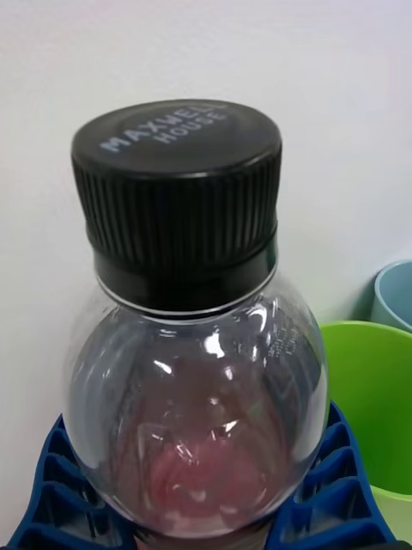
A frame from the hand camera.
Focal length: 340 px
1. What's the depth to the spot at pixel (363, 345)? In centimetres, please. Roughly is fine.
Approximately 34 centimetres.
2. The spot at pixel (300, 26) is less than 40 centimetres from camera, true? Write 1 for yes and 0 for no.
1
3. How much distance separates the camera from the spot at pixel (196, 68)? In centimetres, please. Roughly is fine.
17 centimetres or so.
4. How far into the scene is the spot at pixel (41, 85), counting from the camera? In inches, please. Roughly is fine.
About 6 inches.
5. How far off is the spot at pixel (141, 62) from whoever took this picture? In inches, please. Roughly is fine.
Approximately 6 inches.
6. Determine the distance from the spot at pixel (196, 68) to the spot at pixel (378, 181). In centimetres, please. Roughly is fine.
About 22 centimetres apart.
